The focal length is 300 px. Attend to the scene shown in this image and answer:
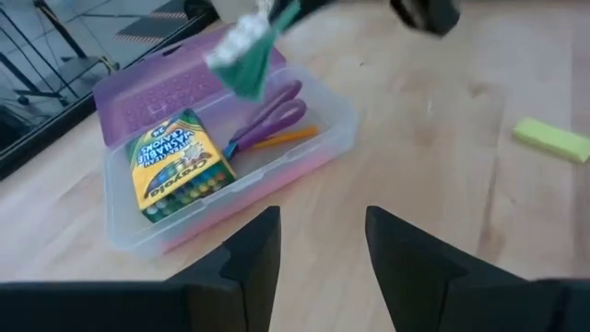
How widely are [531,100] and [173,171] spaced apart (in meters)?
0.319

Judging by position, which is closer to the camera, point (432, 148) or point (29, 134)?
point (432, 148)

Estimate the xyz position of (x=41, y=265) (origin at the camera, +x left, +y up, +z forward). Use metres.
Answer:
(0.222, -0.084, 0.256)

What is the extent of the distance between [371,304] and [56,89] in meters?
3.239

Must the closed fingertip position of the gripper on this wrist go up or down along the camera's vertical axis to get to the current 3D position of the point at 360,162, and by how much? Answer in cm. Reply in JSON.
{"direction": "up", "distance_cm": 2.4}

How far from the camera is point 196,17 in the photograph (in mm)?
553

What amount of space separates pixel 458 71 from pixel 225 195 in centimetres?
27.5

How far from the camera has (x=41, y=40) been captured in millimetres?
2933

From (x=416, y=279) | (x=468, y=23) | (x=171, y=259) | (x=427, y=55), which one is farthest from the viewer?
(x=468, y=23)

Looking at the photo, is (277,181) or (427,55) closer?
(277,181)

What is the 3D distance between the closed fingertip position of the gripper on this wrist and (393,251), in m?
0.032

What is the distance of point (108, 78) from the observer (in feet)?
1.208

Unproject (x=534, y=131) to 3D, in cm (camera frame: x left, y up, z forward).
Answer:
(-19.1, 3.0, 23.7)

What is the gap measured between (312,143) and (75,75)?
3.207 meters

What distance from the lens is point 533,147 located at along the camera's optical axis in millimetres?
234

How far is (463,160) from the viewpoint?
239 millimetres

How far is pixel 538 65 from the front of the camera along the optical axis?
0.973 ft

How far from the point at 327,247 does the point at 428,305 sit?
0.150 metres

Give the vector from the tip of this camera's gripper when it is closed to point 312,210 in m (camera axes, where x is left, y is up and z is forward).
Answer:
(-0.002, -0.014, 0.127)

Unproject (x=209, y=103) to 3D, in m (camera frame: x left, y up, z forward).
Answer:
(0.090, 0.067, 0.306)

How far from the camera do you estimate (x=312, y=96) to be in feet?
0.955

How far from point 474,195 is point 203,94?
0.312 meters

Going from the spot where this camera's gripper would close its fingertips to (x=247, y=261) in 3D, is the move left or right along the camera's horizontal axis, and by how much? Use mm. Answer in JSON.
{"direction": "left", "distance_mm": 21}

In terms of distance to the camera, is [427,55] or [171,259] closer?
[171,259]

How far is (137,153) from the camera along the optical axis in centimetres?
26.5

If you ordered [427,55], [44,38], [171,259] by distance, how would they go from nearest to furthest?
[171,259] < [427,55] < [44,38]

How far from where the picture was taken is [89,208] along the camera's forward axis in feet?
0.958
